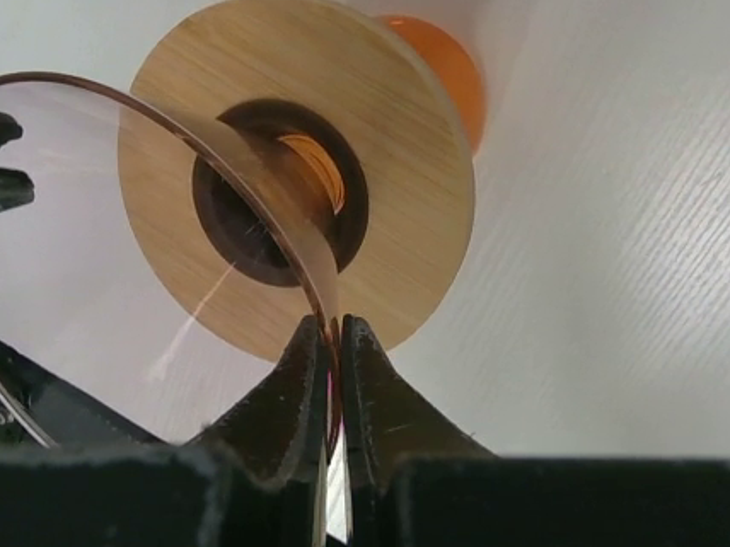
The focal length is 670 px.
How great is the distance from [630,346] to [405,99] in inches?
8.29

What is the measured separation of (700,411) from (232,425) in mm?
313

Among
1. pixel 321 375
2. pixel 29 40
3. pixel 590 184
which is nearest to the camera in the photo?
pixel 321 375

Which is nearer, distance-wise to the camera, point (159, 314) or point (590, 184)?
point (159, 314)

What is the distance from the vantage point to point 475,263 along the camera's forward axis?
345 millimetres

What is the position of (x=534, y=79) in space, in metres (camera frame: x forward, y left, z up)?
(0.302, -0.077, 0.088)

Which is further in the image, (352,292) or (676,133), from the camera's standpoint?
(676,133)

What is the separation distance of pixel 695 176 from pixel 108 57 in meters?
0.312

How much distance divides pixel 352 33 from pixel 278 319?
3.45 inches

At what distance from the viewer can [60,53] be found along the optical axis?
0.381 metres

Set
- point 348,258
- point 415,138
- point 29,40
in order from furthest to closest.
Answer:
point 29,40 > point 348,258 > point 415,138

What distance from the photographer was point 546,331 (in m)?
0.346

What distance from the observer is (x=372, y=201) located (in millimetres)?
198

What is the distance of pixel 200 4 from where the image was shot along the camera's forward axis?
341 mm

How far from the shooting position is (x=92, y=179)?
188 millimetres

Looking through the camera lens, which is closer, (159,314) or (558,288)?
(159,314)

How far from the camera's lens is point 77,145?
0.178 meters

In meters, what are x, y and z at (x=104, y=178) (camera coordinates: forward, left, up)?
(0.191, 0.076, 0.028)

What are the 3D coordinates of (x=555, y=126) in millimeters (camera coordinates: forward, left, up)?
(307, -87, 67)

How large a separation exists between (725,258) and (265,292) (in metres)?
0.217

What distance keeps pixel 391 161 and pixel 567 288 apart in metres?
0.175

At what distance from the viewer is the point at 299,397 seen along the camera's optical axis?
0.310 ft

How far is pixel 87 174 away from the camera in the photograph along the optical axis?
0.186m
